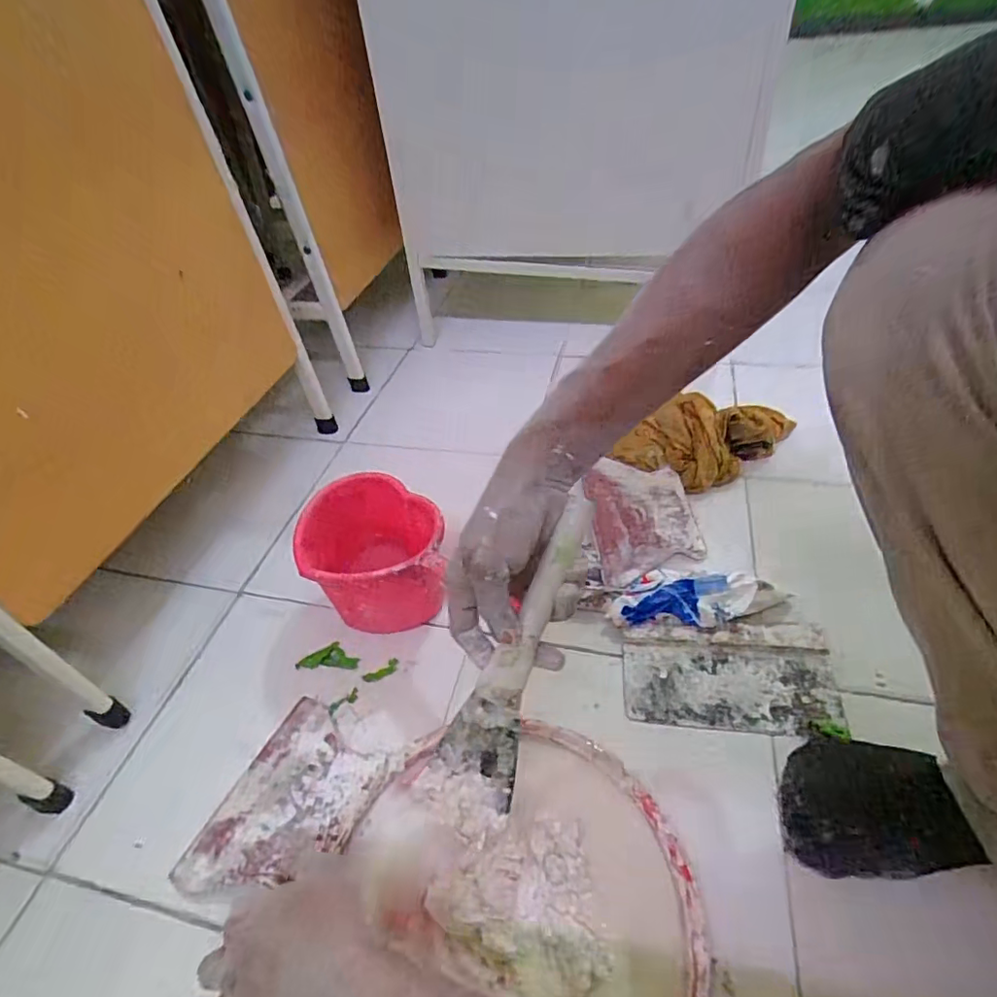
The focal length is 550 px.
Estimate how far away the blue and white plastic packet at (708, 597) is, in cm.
58.1
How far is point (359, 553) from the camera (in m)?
0.54
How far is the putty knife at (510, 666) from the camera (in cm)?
39.1
